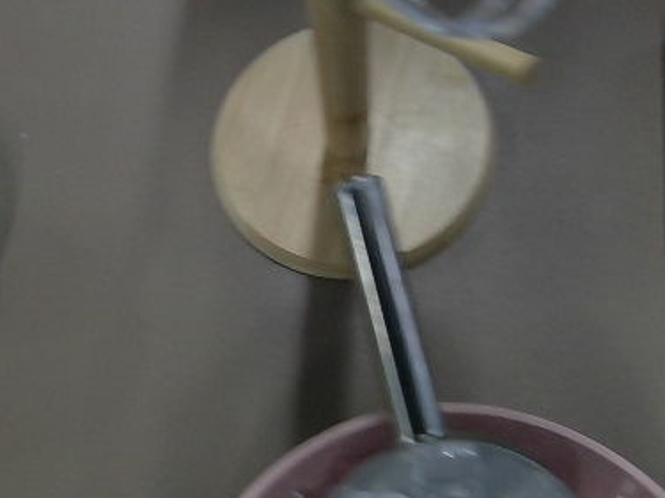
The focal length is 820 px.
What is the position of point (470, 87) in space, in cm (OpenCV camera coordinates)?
(7.4, -8.6, 44.8)

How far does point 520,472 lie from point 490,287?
14.2 cm

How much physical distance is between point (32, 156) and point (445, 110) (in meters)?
0.23

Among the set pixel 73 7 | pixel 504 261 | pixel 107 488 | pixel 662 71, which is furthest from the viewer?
pixel 73 7

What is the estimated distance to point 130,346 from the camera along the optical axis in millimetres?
416

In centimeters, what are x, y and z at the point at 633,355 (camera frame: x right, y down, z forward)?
(14.5, 5.2, 40.3)

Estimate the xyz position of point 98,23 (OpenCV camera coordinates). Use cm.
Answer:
(-14.0, -13.4, 48.8)

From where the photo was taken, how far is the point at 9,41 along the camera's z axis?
48.7cm

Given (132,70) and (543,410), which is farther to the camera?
(132,70)

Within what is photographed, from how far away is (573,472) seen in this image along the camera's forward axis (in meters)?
0.31

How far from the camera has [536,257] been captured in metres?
0.42

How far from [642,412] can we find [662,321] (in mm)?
46

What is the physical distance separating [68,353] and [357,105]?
194 mm

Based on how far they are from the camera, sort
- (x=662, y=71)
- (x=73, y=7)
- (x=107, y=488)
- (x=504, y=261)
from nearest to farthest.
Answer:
1. (x=107, y=488)
2. (x=504, y=261)
3. (x=662, y=71)
4. (x=73, y=7)

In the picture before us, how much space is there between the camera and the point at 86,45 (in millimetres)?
484

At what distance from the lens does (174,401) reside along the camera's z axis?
1.327 ft

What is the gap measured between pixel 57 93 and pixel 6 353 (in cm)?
15.6

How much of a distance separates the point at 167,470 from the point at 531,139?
0.840 feet

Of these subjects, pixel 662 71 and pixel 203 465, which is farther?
pixel 662 71

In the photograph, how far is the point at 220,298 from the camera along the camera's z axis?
0.42 meters

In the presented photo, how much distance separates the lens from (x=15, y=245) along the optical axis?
1.441ft

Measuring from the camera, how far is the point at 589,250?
42.4cm

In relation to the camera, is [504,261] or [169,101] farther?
[169,101]
